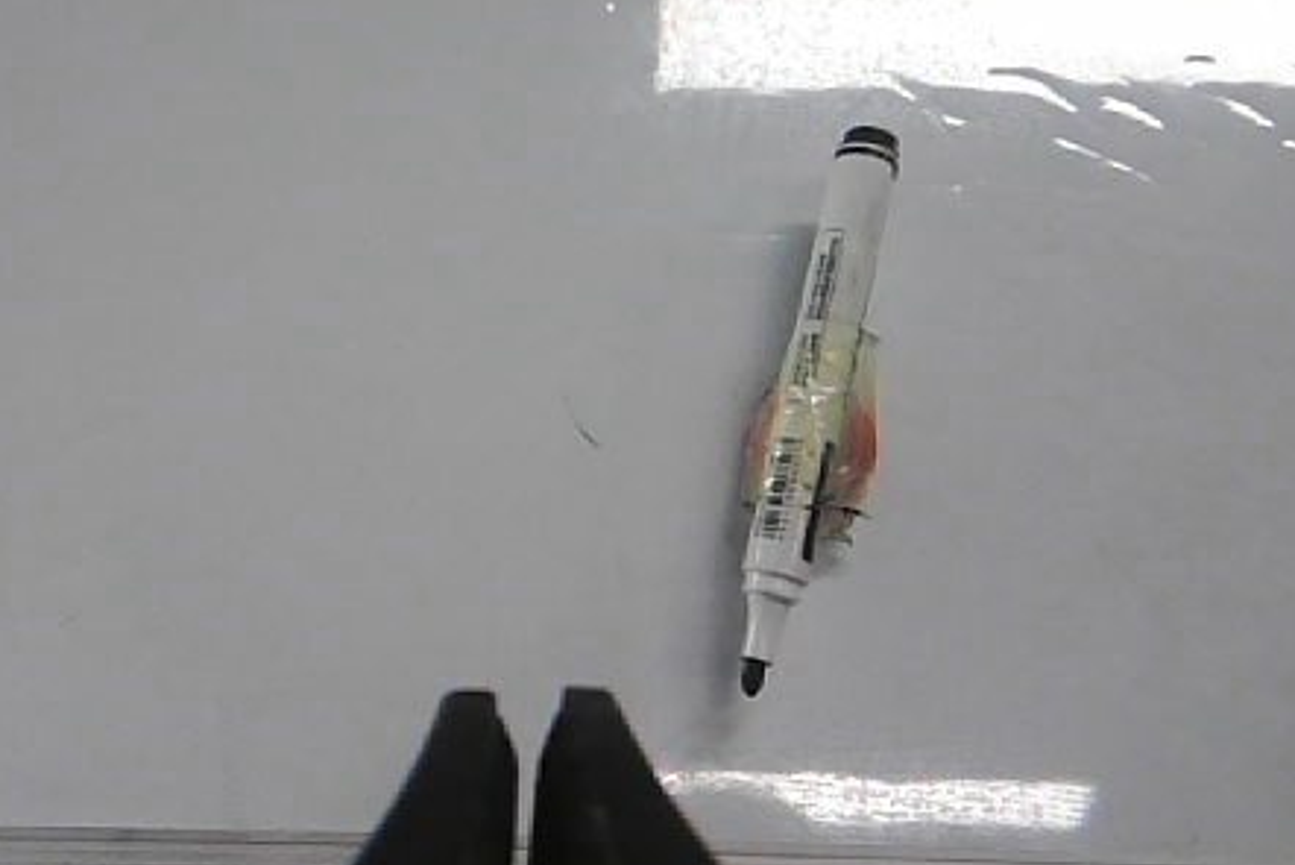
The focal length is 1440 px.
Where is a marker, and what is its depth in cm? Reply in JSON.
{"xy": [830, 341], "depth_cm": 34.8}
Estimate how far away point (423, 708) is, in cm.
32.4
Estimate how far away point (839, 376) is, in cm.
33.8
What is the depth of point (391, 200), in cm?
36.7
